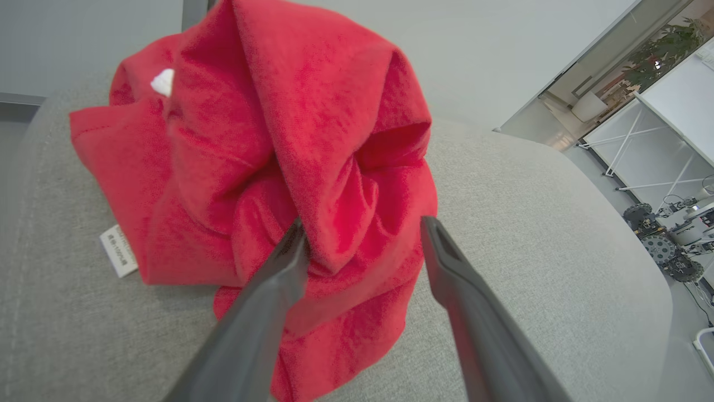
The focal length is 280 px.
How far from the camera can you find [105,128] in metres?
0.120

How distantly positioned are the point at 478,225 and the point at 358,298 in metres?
0.212

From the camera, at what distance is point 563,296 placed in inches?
11.59

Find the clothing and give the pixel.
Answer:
(268, 140)

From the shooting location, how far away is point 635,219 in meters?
2.022

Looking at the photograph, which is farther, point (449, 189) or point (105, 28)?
point (105, 28)

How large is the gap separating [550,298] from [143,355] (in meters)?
0.339

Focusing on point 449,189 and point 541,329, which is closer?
point 541,329

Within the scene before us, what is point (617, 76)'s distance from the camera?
327.1cm

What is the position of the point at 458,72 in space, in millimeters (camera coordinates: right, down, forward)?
(269, -336, 719)

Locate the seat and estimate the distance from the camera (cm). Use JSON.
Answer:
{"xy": [530, 223], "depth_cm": 35.7}

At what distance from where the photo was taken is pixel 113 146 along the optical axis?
0.115 m

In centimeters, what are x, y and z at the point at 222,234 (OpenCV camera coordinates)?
(-5.2, 1.4, 10.5)

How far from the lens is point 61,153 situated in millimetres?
174

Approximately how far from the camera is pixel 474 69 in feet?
2.394

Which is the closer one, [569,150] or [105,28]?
[105,28]

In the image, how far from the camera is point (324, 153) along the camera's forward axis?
0.086m

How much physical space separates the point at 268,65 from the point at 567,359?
0.322 m

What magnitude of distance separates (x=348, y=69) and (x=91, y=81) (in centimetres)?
25.3
